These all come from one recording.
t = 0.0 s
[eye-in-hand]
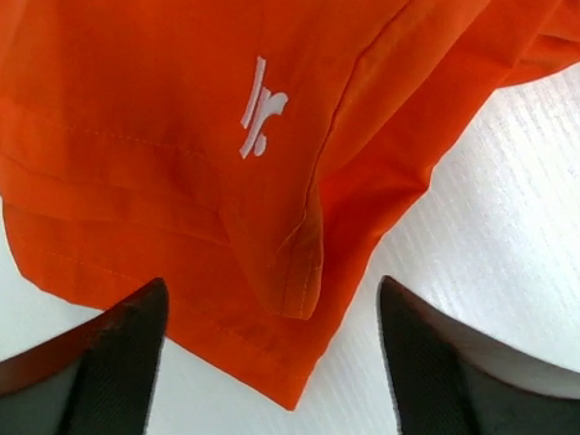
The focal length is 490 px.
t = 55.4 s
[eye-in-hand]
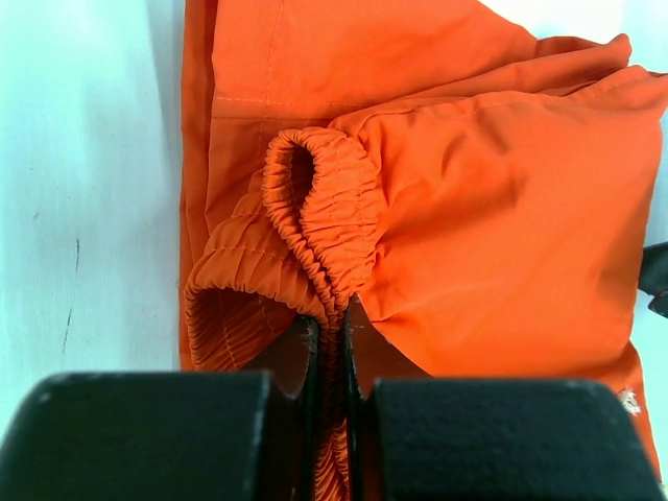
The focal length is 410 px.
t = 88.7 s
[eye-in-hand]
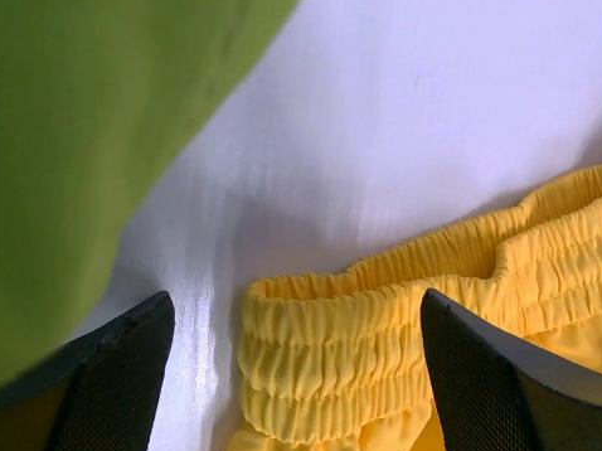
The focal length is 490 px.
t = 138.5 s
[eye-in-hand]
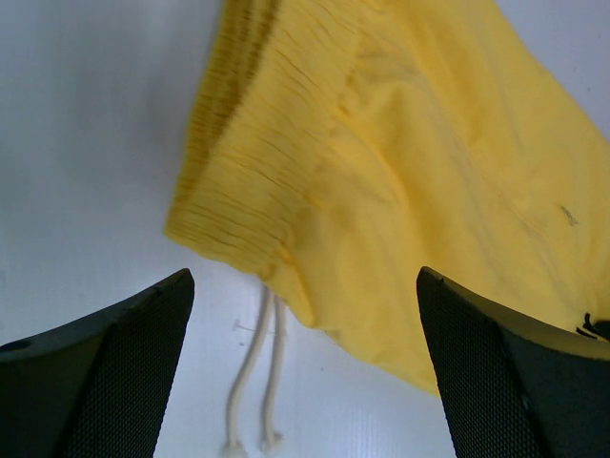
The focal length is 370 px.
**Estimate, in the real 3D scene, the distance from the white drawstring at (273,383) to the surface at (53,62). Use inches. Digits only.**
8.4

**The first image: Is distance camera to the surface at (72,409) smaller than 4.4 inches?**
Yes.

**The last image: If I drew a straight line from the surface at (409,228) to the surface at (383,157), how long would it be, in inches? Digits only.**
2.1

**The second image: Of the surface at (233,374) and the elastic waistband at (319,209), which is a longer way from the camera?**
elastic waistband at (319,209)

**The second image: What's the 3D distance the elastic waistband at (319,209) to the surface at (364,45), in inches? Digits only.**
3.5

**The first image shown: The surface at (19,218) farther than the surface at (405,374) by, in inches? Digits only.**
3.1

